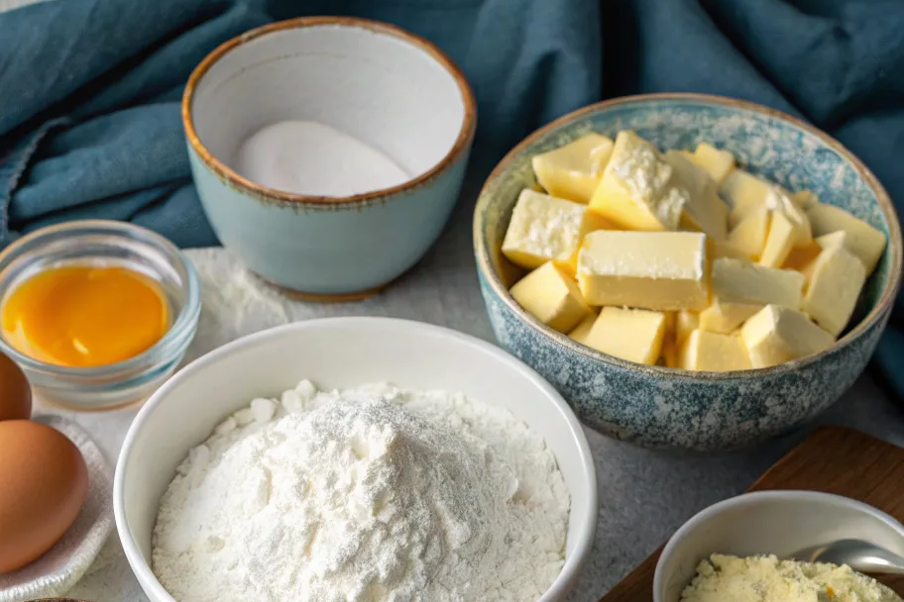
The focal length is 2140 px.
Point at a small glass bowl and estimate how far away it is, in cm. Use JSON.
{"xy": [96, 254], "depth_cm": 80.5}
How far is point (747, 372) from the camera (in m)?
0.68
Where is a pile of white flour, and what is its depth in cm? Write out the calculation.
Pixel: (363, 523)
Opposite edges: (156, 535), (566, 511)
Span in pixels = √((566 − 156)² + (535 − 511)²) = 411 px
Physical span ≈ 12.4 cm
Distance from the camera = focal length × physical span / span in pixels = 2140 × 12.4 / 411 = 64.6 cm
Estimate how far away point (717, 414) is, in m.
0.69
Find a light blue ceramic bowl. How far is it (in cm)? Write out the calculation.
Pixel: (352, 103)
Opposite edges: (206, 57), (437, 231)
Span in pixels = √((437 − 206)² + (231 − 57)²) = 289 px
Physical span ≈ 11.0 cm
Distance from the camera = focal length × physical span / span in pixels = 2140 × 11.0 / 289 = 81.5 cm
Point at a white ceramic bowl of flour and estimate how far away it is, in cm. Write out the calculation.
Pixel: (329, 372)
Opposite edges: (138, 418), (571, 582)
Span in pixels = √((571 − 138)² + (582 − 418)²) = 463 px
Physical span ≈ 14.8 cm
Distance from the camera = focal length × physical span / span in pixels = 2140 × 14.8 / 463 = 68.4 cm
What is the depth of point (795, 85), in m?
0.83
